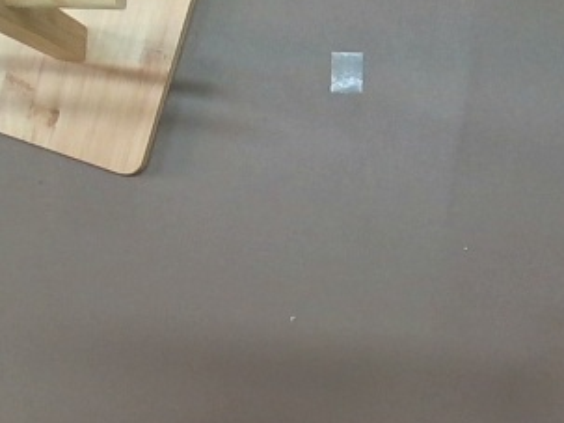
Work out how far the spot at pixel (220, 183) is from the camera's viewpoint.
Looks like 57 centimeters.
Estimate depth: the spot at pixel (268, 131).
Its depth is about 57 centimeters.
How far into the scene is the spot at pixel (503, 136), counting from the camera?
The camera is 55 centimeters from the spot at pixel (503, 136).
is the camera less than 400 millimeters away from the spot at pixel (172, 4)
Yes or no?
no
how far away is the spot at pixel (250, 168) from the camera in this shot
Its depth is about 57 centimeters.
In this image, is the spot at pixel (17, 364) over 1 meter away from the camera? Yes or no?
no
